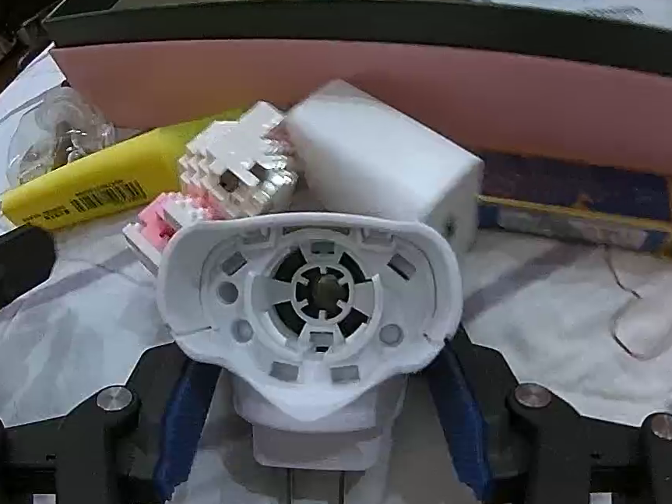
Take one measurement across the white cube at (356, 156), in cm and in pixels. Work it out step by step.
True span ~ 5.7 cm
Edge pixels: (285, 119), (476, 220)
Span in the image = sqrt((476 - 285)**2 + (220 - 119)**2) = 216 px
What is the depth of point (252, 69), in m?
0.145
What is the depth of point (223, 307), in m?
0.091
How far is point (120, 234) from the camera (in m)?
0.160
